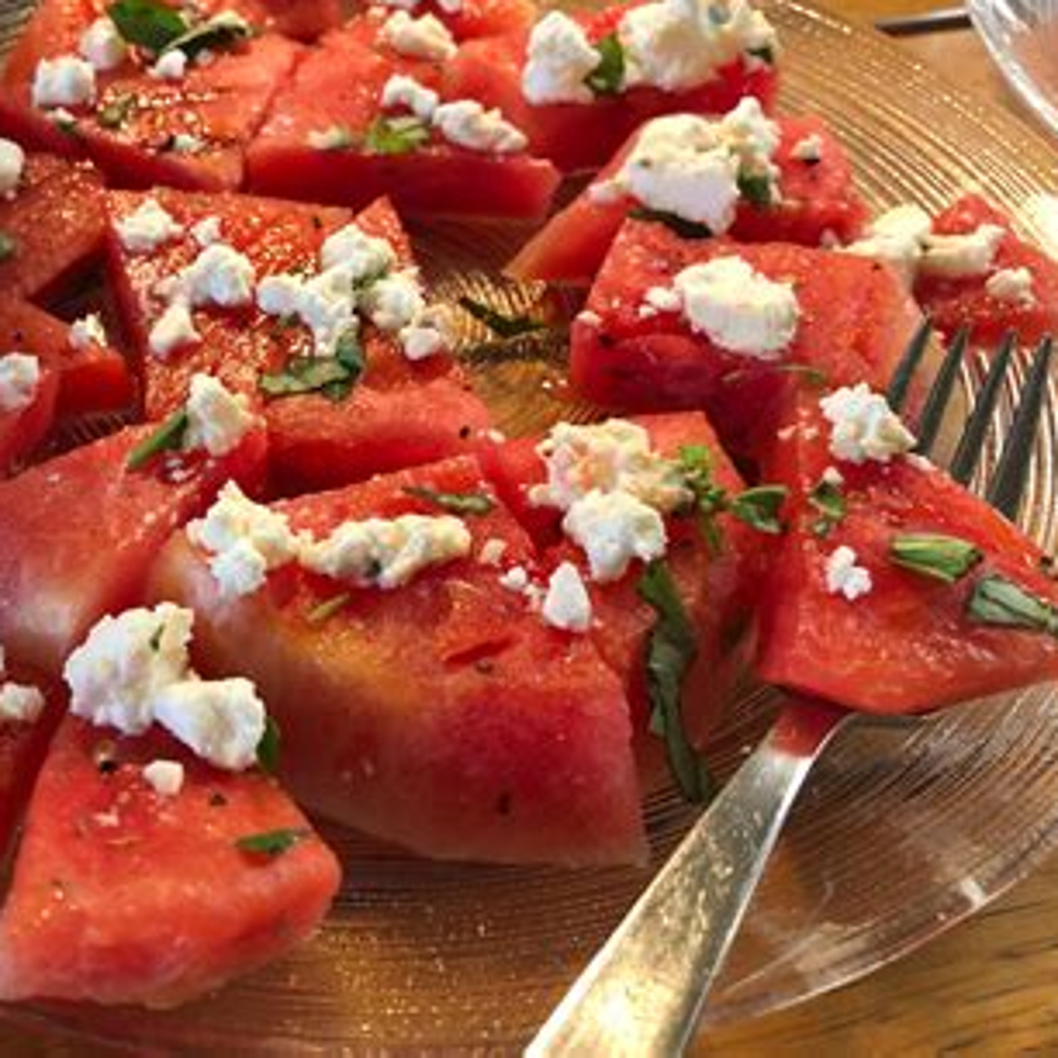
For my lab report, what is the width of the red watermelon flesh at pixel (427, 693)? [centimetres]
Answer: Approximately 6 cm
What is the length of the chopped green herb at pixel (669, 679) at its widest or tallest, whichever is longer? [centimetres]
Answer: Approximately 4 cm
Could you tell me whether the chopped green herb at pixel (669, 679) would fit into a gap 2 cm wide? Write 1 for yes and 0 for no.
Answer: 1
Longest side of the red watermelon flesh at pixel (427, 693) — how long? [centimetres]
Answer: Approximately 10 cm
